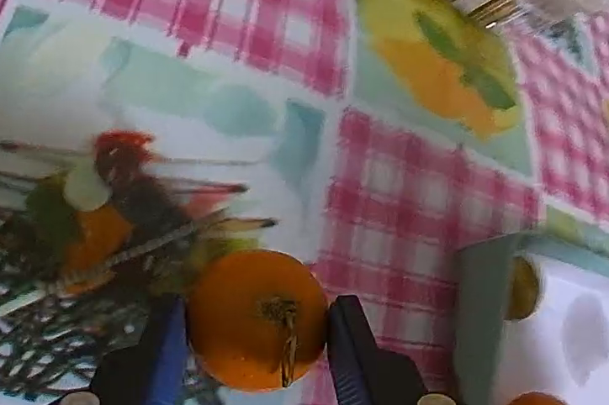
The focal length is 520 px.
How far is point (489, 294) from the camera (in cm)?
17.3
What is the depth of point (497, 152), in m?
0.226
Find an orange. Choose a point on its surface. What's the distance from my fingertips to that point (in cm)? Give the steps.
Where the fingertips would meet: at (249, 304), depth ≈ 13.1 cm
Orange: at (258, 306), depth ≈ 11.3 cm
Ahead = object depth - fingertip depth = 11.3 - 13.1 = -1.8 cm
Right of the fingertips ≈ 0.2 cm
Down from the fingertips ≈ -0.4 cm
Total distance = sqrt(ahead^2 + right^2 + down^2) = sqrt((-1.8)^2 + 0.2^2 + (-0.4)^2) = 1.9 cm
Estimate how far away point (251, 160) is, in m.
0.173
